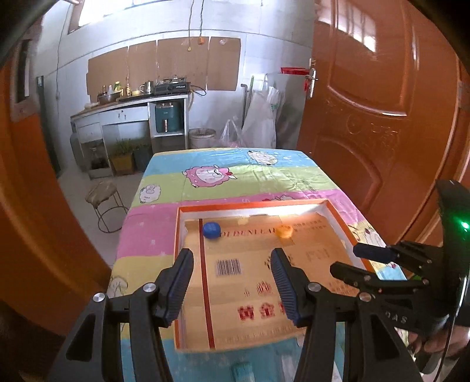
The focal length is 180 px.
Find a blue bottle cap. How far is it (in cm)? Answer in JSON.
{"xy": [211, 230], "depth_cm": 28.8}
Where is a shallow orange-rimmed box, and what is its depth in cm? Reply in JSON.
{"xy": [188, 209], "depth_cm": 30.6}
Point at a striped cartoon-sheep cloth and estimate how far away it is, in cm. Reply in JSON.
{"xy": [264, 176], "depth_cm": 45.7}
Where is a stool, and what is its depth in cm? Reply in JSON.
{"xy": [101, 192], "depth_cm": 95.7}
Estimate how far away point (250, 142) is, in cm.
145.3
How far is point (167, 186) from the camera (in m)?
0.402
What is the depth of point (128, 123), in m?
1.507
